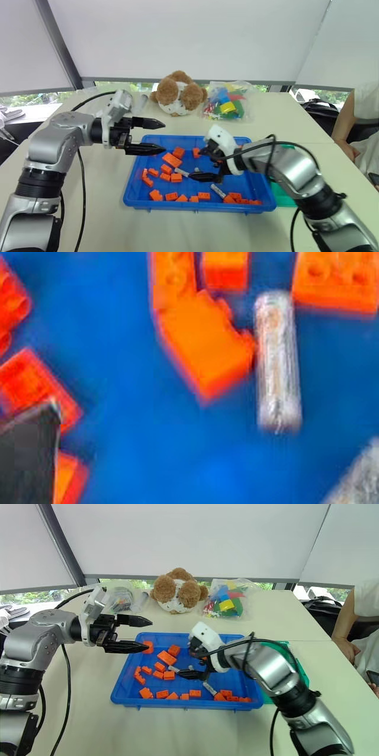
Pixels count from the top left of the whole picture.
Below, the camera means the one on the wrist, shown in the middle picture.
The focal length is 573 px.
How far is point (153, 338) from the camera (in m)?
0.207
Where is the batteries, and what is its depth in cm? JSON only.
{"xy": [278, 359], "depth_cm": 19.2}
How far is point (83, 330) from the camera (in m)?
0.208
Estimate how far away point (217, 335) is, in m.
0.197
